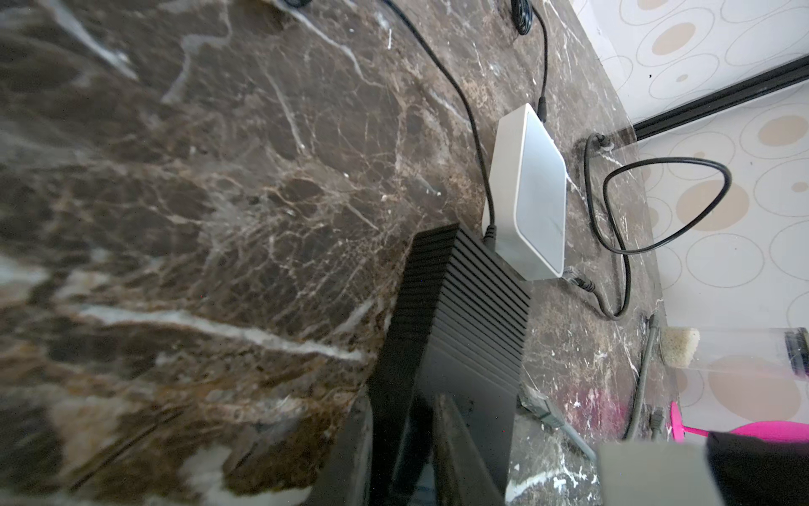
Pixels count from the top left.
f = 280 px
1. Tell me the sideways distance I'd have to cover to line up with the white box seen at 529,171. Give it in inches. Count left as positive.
-3
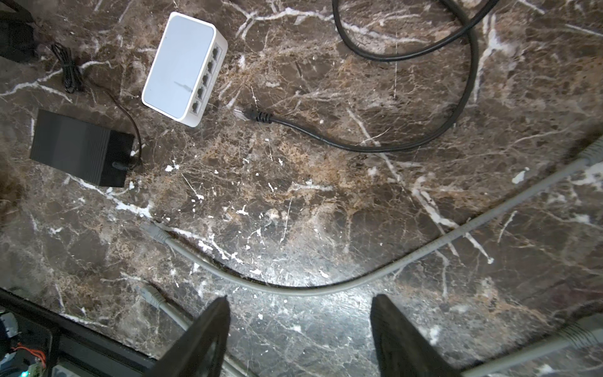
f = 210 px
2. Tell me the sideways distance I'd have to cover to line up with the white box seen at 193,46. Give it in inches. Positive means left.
4
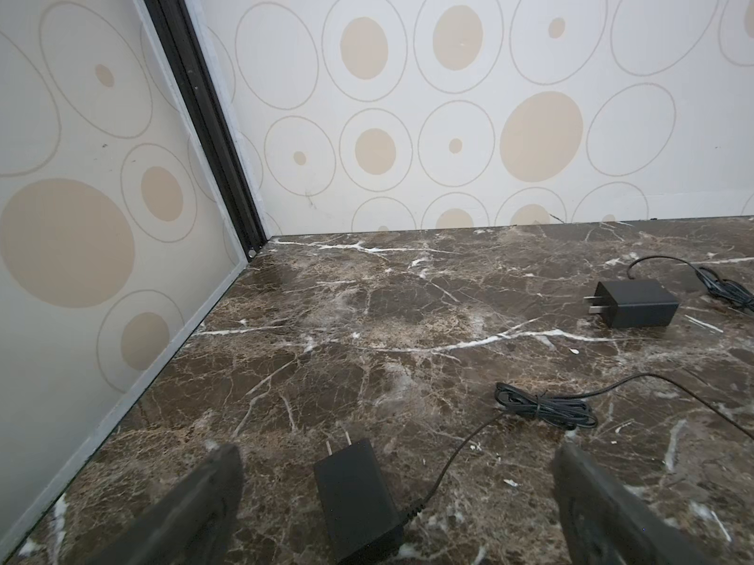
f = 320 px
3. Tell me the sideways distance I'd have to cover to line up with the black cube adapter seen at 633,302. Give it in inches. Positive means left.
-8
